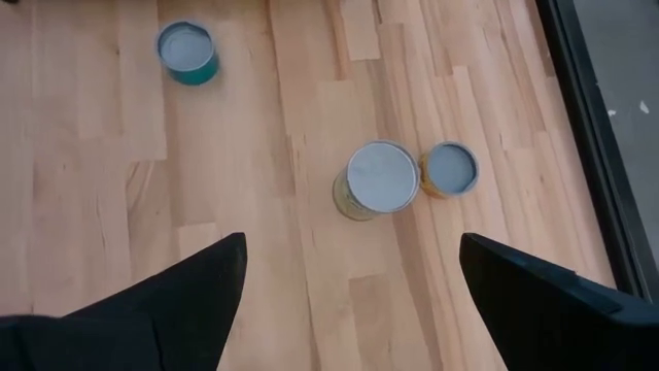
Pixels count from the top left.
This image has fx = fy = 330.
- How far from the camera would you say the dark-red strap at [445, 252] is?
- This photo doesn't show any dark-red strap.
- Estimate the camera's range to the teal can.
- Estimated at 0.378m.
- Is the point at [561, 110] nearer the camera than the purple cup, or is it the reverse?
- I don't see a purple cup.
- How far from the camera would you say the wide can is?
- The wide can sits about 0.309m away.
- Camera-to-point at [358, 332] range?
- Roughly 0.374m.
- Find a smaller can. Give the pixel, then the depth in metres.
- [450, 170], 0.395m
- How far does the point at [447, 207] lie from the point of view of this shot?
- That's 0.415m.
